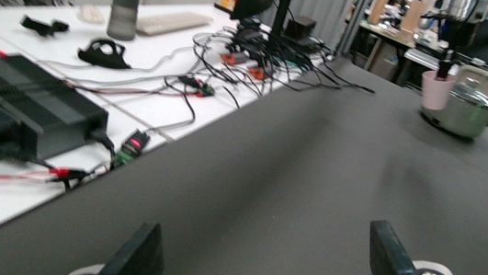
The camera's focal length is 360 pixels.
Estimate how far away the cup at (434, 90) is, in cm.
90.0
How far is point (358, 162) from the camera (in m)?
0.863
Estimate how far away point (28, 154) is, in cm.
51.5
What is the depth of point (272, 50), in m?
1.310
